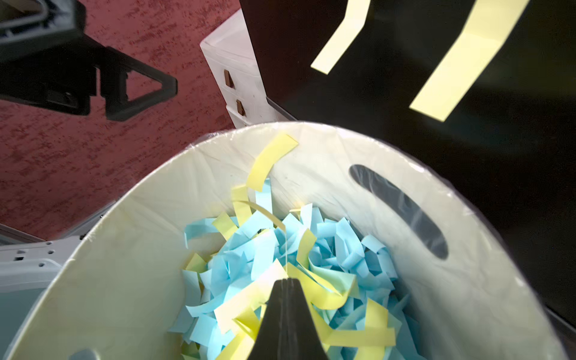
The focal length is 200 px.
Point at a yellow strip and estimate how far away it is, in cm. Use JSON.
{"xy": [495, 15], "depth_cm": 9.8}
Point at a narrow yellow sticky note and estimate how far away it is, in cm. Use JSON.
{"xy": [283, 144], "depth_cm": 20.0}
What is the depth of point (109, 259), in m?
0.164
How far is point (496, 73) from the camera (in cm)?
11.1
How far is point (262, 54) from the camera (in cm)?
31.7
